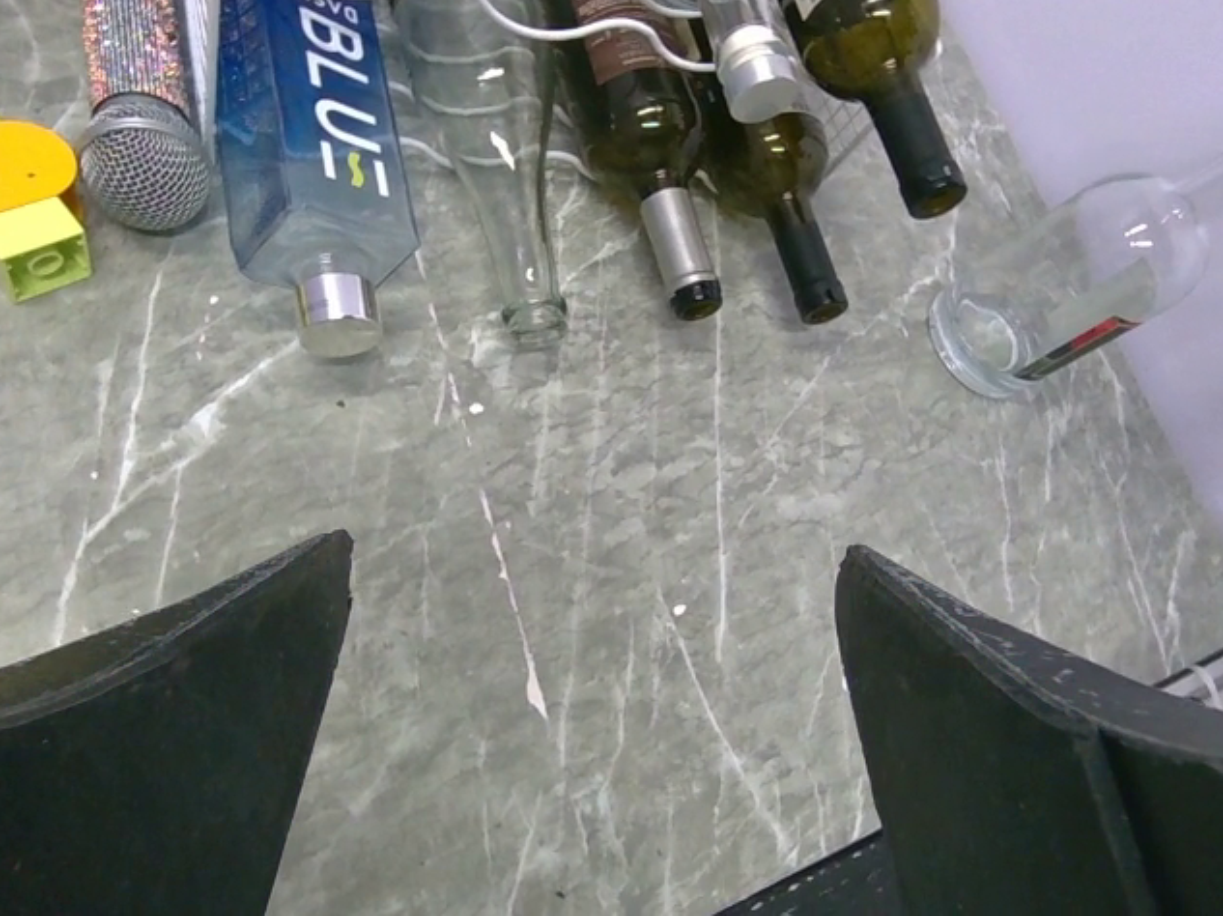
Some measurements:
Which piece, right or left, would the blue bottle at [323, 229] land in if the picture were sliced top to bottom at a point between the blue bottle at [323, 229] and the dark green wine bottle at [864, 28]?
left
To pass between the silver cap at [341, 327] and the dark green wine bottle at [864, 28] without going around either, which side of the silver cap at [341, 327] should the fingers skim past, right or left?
right
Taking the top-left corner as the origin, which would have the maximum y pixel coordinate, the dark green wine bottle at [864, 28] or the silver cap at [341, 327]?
the silver cap
